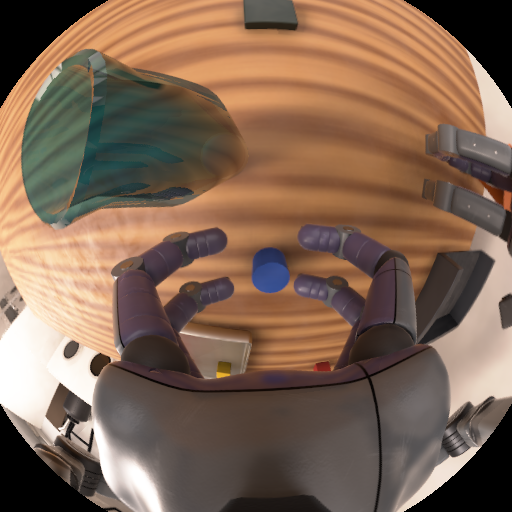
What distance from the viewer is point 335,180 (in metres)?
0.148

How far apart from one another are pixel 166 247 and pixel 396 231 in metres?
0.240

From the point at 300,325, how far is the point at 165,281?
0.655ft

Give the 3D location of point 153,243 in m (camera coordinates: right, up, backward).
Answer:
(-0.118, 0.014, -0.181)

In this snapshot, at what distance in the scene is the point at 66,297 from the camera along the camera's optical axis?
0.816 feet

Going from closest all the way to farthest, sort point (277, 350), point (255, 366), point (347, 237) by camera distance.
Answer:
point (347, 237), point (277, 350), point (255, 366)

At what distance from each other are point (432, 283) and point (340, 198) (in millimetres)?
242

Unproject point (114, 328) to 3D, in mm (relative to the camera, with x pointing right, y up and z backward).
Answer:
(-49, -25, -44)

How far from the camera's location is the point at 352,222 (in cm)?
16.8

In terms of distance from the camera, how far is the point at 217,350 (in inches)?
10.89

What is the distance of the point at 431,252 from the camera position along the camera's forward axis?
0.184m

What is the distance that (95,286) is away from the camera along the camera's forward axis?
221 millimetres

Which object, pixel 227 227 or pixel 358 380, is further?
pixel 227 227

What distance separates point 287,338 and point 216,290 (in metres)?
0.183

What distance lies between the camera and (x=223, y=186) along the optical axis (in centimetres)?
15.3

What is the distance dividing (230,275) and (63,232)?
0.300 m

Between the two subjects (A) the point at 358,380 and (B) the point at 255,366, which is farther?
(B) the point at 255,366

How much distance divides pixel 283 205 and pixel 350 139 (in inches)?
3.78

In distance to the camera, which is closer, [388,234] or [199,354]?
[388,234]

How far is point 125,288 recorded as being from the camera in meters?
0.060

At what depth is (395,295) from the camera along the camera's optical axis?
0.049 meters

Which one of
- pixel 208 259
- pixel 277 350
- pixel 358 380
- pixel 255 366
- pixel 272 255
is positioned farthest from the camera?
pixel 255 366

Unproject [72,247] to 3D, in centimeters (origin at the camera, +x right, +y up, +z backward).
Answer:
(-30.5, 1.4, -18.3)
